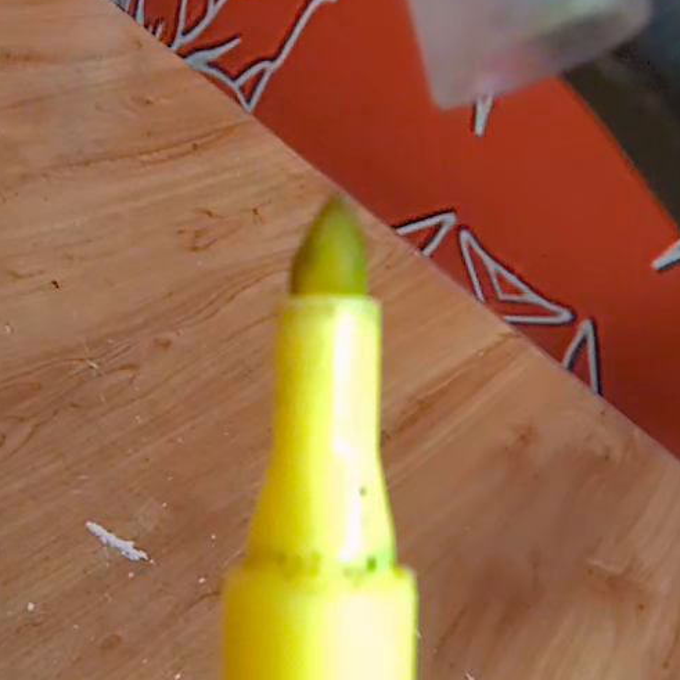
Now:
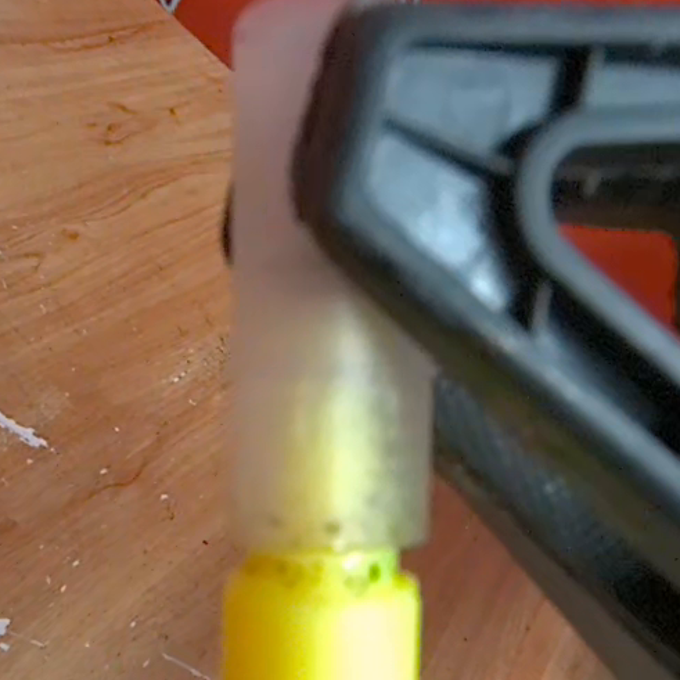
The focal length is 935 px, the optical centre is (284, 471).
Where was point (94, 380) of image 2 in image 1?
[190, 488]
